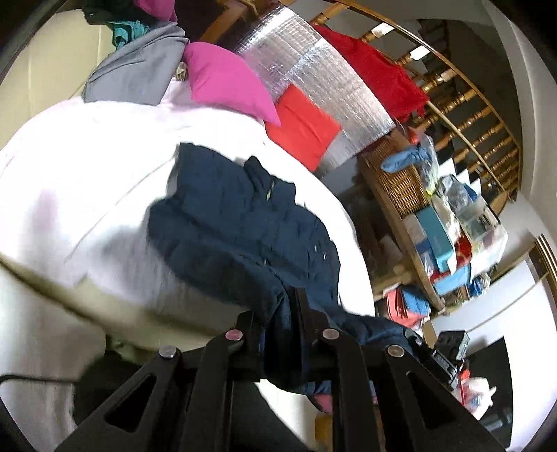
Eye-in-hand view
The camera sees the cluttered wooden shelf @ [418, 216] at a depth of 1.059 m.
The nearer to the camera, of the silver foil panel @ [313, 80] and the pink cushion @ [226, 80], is the pink cushion.
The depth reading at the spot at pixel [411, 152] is 0.915 m.
